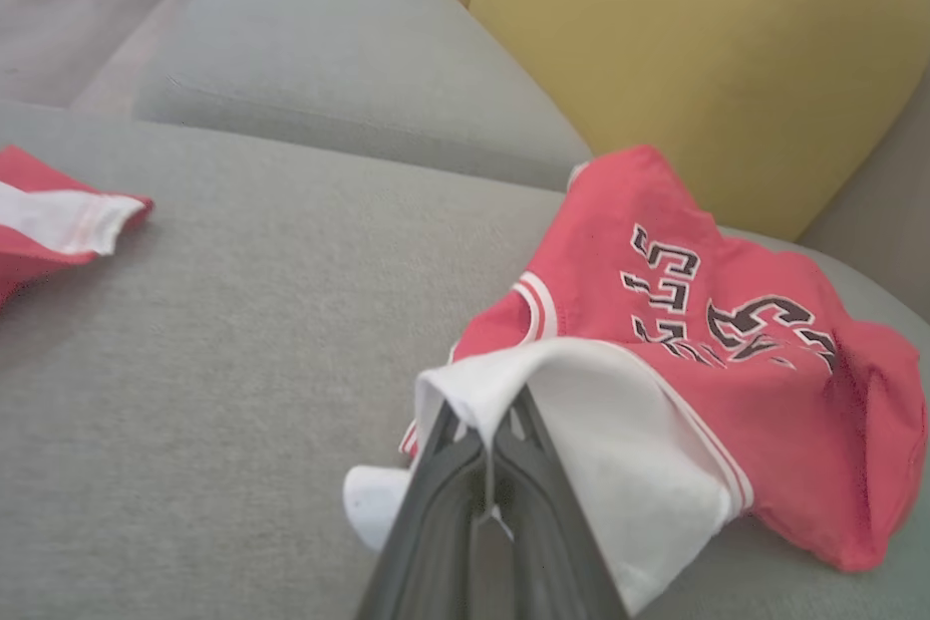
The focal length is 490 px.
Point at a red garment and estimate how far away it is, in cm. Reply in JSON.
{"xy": [792, 376], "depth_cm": 21.7}
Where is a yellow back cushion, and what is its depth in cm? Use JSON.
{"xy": [738, 58], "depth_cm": 54.5}
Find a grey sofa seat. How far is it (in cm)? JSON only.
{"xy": [328, 55], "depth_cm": 55.8}
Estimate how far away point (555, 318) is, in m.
0.237
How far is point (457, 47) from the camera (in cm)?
77.4
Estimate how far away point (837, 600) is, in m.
0.210
